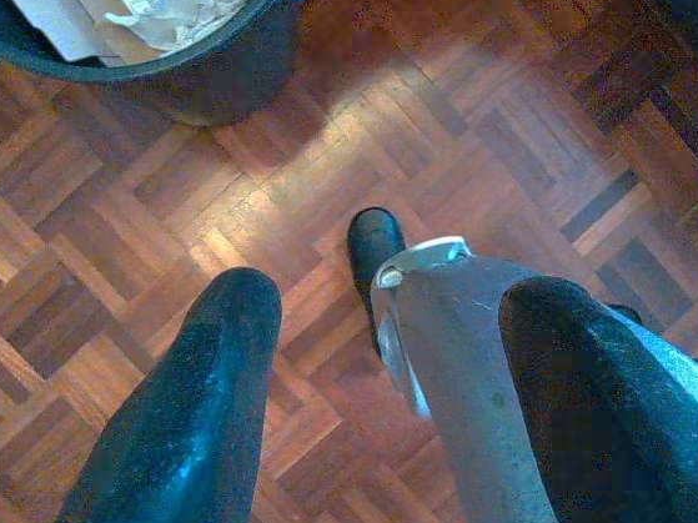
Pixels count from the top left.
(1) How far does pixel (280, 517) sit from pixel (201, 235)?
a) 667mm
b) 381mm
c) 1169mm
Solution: b
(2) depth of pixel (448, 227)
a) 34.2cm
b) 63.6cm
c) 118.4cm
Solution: b
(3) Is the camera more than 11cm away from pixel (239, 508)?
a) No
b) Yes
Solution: a
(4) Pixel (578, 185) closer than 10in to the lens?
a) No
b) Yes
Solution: a
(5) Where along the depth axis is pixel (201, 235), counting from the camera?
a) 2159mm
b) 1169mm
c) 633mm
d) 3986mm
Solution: c
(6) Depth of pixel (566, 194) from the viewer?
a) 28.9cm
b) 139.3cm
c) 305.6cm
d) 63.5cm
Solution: d
